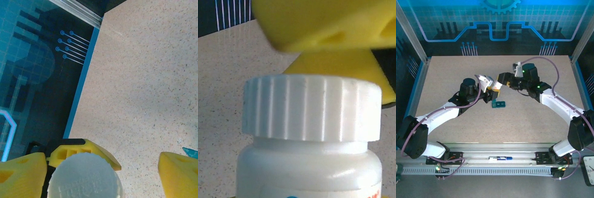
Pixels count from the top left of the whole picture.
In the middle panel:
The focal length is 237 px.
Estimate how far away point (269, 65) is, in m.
0.525
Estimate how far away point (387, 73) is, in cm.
12.5
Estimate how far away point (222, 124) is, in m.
0.385
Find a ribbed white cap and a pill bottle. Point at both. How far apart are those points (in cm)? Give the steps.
Ribbed white cap: pixel (311, 112), depth ≈ 5.2 cm
Pill bottle: pixel (309, 182), depth ≈ 5.1 cm
Gap in the image plane ≈ 1.5 cm
Depth gap = 5.2 − 5.1 = 0.1 cm
Straight-line distance = √(gap in the image plane² + depth gap²) = √(1.5² + 0.1²) = 1.5 cm
